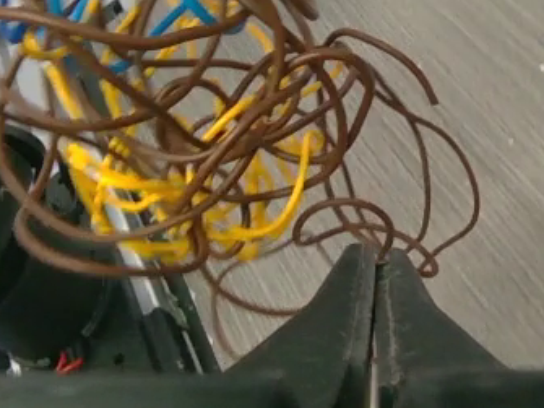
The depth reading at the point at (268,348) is 0.093 m.
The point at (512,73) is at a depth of 0.346 m.
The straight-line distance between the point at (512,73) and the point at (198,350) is 0.211 m.
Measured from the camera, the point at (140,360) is 0.367 m away.
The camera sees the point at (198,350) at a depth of 0.362 m.
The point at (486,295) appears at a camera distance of 0.299 m.
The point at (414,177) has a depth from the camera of 0.345 m.
